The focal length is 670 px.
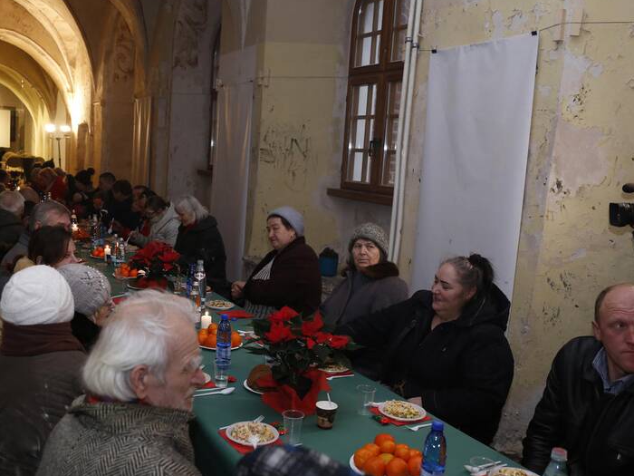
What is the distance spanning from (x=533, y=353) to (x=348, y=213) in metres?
4.29

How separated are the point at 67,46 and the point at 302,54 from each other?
1402 centimetres

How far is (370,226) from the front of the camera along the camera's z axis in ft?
16.0

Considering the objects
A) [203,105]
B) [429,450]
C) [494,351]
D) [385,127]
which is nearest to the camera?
[429,450]

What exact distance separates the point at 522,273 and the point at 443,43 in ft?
6.81

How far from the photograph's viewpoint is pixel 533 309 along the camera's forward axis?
492cm

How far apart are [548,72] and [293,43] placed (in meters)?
4.47

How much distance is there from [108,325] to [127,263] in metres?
4.84

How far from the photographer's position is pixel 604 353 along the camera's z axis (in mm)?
2984

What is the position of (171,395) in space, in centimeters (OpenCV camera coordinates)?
(-42, 46, 190)

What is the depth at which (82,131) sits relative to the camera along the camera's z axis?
19.7 meters

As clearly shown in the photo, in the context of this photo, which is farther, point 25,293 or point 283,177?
point 283,177

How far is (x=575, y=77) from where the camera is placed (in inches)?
186

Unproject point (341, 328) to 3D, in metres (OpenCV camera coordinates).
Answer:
(0.14, 0.55, 4.11)

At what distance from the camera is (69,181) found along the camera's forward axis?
12.2m

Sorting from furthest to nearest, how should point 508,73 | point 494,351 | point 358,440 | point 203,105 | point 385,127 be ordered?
point 203,105, point 385,127, point 508,73, point 494,351, point 358,440

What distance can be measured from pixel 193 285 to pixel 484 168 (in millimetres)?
2406

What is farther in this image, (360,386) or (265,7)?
(265,7)

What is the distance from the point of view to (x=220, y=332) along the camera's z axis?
11.3 feet

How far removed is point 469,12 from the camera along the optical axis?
18.0ft

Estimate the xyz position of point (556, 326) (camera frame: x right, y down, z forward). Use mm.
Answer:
(1699, 636, 4948)

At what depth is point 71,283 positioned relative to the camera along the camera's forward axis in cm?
384

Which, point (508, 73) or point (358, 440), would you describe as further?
point (508, 73)
